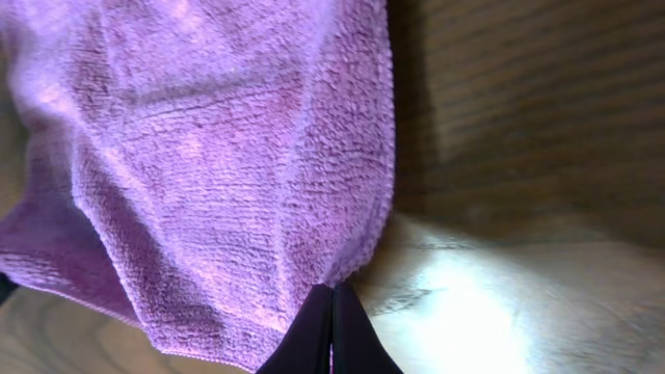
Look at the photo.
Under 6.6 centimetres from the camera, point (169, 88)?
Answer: no
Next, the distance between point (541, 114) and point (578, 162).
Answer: 1.6 centimetres
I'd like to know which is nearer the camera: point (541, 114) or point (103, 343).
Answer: point (541, 114)
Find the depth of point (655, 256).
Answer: 8.5 centimetres
